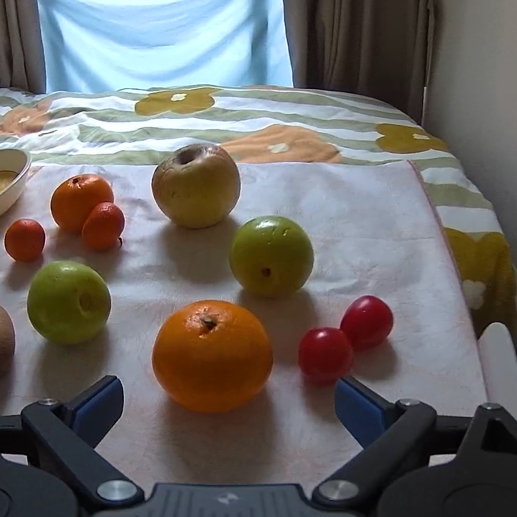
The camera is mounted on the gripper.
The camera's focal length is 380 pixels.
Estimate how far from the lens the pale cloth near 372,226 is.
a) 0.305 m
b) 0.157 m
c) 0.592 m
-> a) 0.305 m
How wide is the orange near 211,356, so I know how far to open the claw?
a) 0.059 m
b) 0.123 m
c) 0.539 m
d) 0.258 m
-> a) 0.059 m
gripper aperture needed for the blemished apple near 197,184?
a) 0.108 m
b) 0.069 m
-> b) 0.069 m
